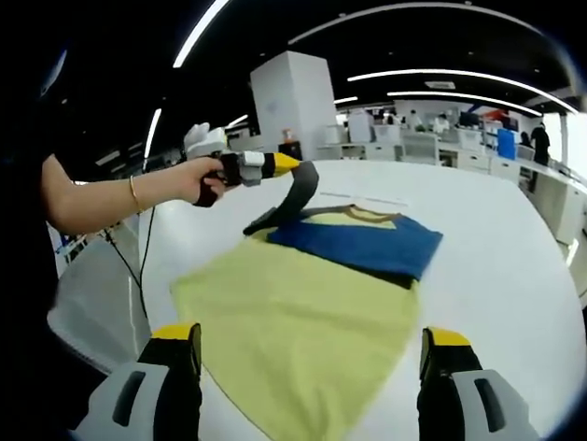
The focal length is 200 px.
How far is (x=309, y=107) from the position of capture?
2.81 m

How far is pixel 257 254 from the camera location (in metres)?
0.36

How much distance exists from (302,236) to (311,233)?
0.02 meters

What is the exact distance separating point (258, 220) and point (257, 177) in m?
0.21

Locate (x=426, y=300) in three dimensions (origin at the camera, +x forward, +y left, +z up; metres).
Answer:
(0.186, -0.161, -0.094)

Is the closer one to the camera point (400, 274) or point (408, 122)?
point (400, 274)

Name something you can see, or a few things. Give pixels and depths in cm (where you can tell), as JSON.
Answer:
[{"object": "thin white strip", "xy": [366, 199], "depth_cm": 51.5}, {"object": "blue sleeve", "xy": [356, 244], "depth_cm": 31.9}, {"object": "white table", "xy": [500, 258]}, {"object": "yellow garment", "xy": [296, 341], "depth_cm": 18.3}]

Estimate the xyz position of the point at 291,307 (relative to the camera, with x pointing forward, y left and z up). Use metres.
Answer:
(0.229, 0.003, -0.108)

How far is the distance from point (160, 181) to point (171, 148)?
6048 millimetres

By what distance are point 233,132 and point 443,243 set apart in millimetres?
6011

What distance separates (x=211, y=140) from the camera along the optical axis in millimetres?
275

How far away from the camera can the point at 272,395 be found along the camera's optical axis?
0.13 meters

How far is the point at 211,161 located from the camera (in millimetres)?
270

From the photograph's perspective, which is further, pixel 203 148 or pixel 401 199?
pixel 401 199

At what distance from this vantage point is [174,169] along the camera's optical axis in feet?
0.78

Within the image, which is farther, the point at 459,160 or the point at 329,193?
the point at 459,160

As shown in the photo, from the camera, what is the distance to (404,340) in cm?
14.9

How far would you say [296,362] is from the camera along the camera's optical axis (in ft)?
0.52
